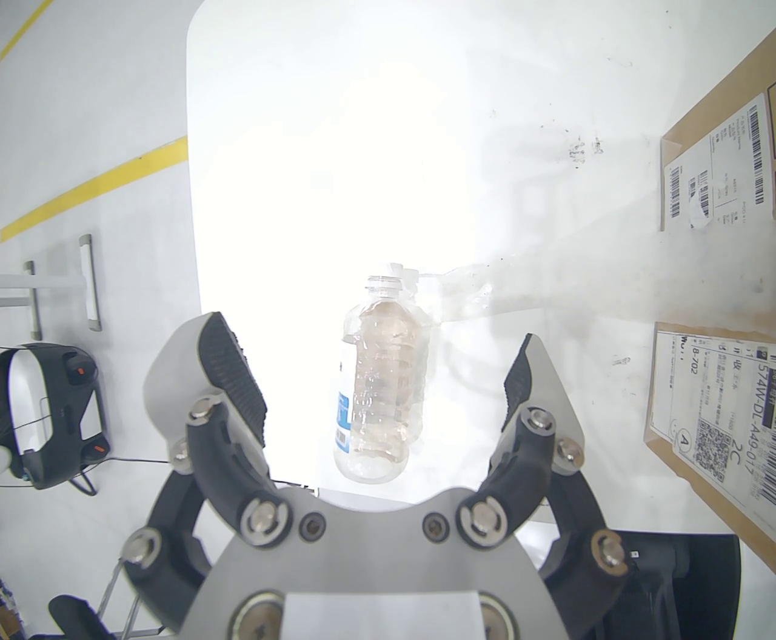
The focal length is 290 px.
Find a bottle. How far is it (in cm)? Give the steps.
Position in the image: (410, 276)
Endpoints: (415, 270), (421, 431)
Size in the image = sqrt((421 - 415)**2 + (431 - 270)**2) = 161 px
Actual size ~ 15.2 cm
Depth = focal length * actual size / size in the image = 290 * 15.2 / 161 = 27.4 cm
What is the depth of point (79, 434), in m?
1.27
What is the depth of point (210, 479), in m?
0.07
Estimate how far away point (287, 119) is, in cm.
29.1
